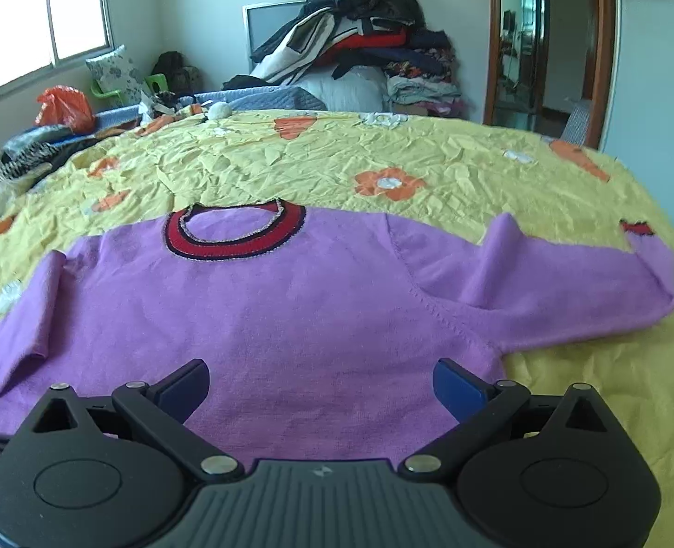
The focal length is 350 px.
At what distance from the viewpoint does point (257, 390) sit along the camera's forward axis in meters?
0.23

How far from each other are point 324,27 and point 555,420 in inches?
81.79

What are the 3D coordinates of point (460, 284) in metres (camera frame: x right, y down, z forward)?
(0.108, 0.009, 0.291)

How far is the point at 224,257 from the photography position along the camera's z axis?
0.34 meters

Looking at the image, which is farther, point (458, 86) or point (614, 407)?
point (458, 86)

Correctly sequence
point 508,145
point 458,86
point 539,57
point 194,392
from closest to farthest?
point 194,392, point 508,145, point 458,86, point 539,57

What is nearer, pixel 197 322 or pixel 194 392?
pixel 194 392

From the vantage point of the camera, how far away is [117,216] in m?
0.43

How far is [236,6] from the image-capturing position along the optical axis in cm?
202.4

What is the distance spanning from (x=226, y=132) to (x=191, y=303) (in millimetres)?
500

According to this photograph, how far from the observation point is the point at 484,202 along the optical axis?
1.343 feet

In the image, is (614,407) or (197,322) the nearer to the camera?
(614,407)

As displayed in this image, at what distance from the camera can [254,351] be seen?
0.823 ft

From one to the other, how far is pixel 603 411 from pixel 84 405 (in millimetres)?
140

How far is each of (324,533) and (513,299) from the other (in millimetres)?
272

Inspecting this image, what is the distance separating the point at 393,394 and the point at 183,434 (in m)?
0.18

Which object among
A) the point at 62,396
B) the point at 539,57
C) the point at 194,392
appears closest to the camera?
the point at 62,396

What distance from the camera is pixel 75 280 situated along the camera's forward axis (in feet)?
1.06

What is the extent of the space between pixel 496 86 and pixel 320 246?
235.4 cm

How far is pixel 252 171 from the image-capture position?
0.51 m

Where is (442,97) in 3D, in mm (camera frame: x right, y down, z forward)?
(634, -1049, 1813)

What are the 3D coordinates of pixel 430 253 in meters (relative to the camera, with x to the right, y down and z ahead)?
(0.090, -0.021, 0.329)

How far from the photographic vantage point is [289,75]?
1.77 metres
